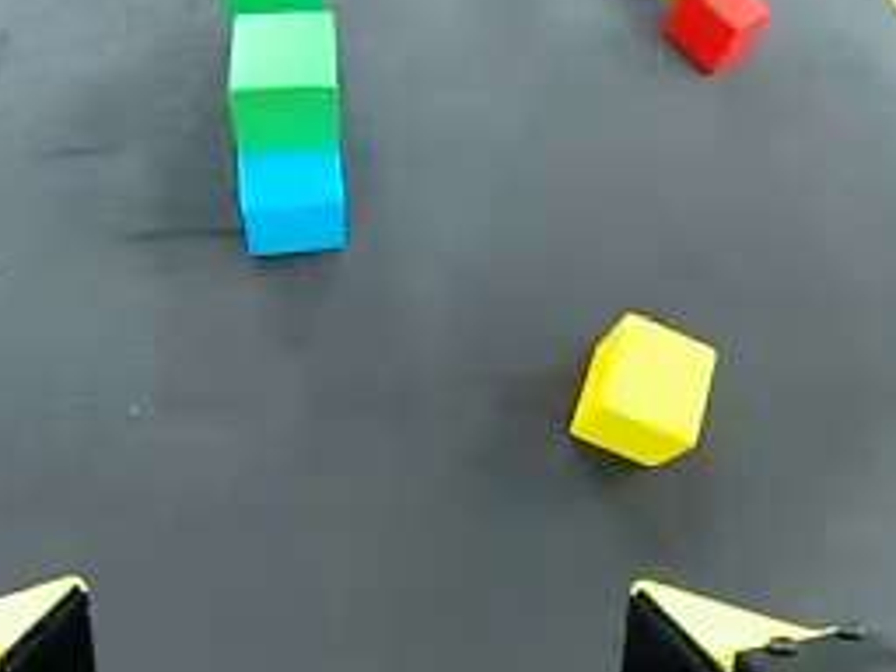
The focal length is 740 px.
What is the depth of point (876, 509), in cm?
20.4
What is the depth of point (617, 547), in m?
0.202
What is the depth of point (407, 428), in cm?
21.5
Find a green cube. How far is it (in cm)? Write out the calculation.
Position in the image: (278, 54)
Endpoints: (228, 84), (336, 79)
Span in pixels = √((336 − 228)² + (84 − 79)²) = 108 px
Real span ≈ 2.9 cm
Depth = focal length × real span ÷ span in pixels = 740 × 2.9 ÷ 108 = 19.9 cm
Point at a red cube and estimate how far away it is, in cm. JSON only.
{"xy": [722, 19], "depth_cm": 25.1}
